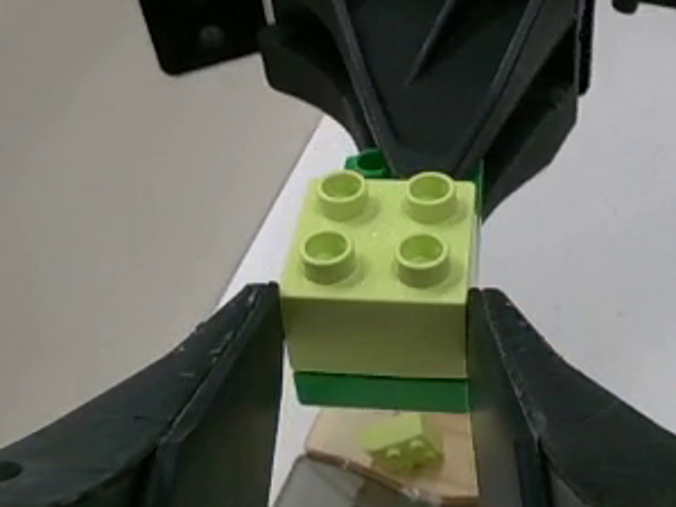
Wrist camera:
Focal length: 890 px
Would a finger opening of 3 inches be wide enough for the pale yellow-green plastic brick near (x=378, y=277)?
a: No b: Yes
b
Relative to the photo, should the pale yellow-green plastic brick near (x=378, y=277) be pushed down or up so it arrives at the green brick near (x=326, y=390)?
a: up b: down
b
